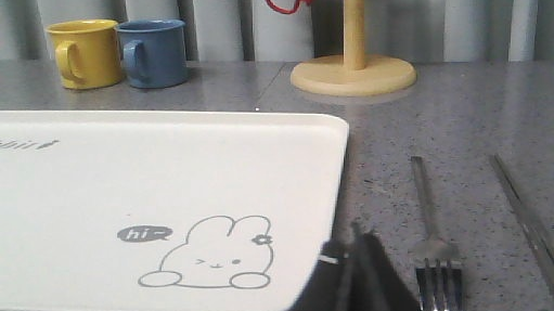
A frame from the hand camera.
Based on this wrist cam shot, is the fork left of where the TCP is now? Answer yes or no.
no
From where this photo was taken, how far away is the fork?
28 cm
